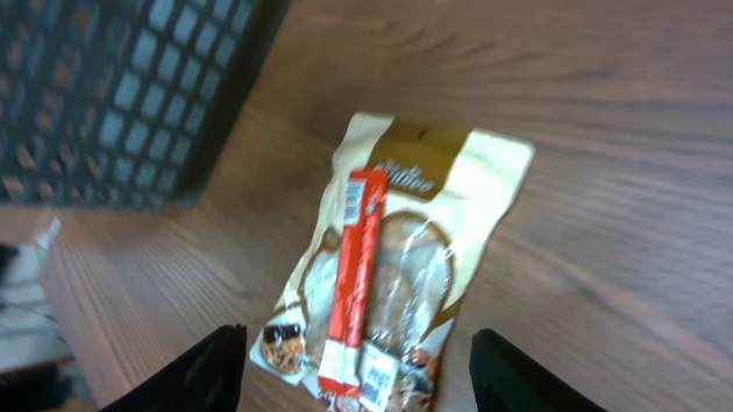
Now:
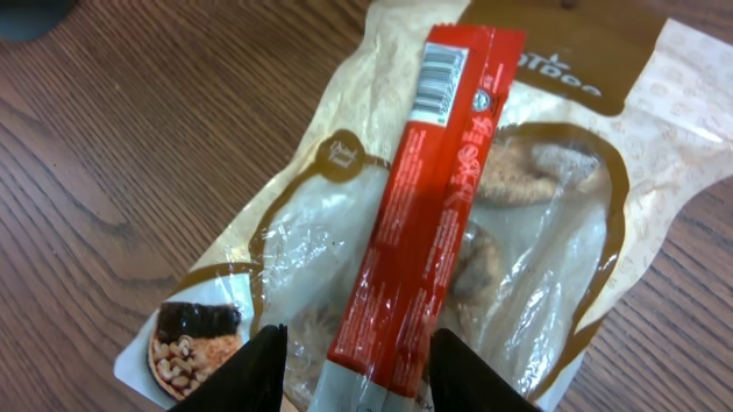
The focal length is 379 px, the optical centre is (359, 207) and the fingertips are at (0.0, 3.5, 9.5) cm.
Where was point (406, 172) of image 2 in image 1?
[344, 249]
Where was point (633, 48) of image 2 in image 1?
[449, 156]
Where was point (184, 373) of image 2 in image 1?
[278, 357]
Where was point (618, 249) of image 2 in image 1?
[455, 264]
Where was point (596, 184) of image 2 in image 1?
[430, 236]
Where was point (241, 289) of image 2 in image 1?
[298, 314]
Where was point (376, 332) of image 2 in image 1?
[341, 323]
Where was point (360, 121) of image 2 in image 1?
[335, 220]
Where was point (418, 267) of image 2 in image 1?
[352, 292]
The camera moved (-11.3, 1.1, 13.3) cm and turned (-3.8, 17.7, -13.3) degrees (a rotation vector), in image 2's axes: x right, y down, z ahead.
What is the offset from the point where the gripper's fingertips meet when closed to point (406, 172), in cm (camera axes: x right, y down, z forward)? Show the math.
Same point in image 1: (344, 249)
Lens distortion: small
Without the rotation = (344, 249) rotated by (3.8, -17.7, 13.3) degrees = (216, 207)
Parallax in x = 216 - 406 = -190 px
Pixels from centre = 216 - 359 = -143 px
Depth = (focal length * move right - pixels from centre * move ahead) / parallax = (379 * (-11.3) - (-143) * 13.3) / (-190) = (-4282.7 - (-1901.9)) / (-190) = -2380.8 / (-190) = 12.5 cm
Right of the camera = (x - centre x) * depth / focal length = (406 - 359) * 12.5 / 379 = 1.6 cm
Down from the camera = (y - centre y) * depth / focal length = (172 - 207) * 12.5 / 379 = -1.2 cm
From the fingertips = (right, down, depth) - fingertips = (1.6, -1.2, 12.5) - (0.0, 3.5, 9.5) = (1.6, -4.7, 3.0) cm
Between the fingers? no
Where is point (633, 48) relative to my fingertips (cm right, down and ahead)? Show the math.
Same point in image 1: (449, 156)
Lens distortion: small
Without the rotation = (449, 156) rotated by (3.8, -17.7, 13.3) degrees = (344, 140)
Parallax in x = 344 - 633 = -289 px
Pixels from centre = 344 - 359 = -15 px
Depth = (focal length * move right - pixels from centre * move ahead) / parallax = (379 * (-11.3) - (-15) * 13.3) / (-289) = (-4282.7 - (-199.5)) / (-289) = -4083.2 / (-289) = 14.1 cm
Right of the camera = (x - centre x) * depth / focal length = (633 - 359) * 14.1 / 379 = 10.2 cm
Down from the camera = (y - centre y) * depth / focal length = (48 - 207) * 14.1 / 379 = -5.9 cm
From the fingertips = (right, down, depth) - fingertips = (10.2, -5.9, 14.1) - (0.0, 3.5, 9.5) = (10.2, -9.4, 4.6) cm
Between the fingers? no
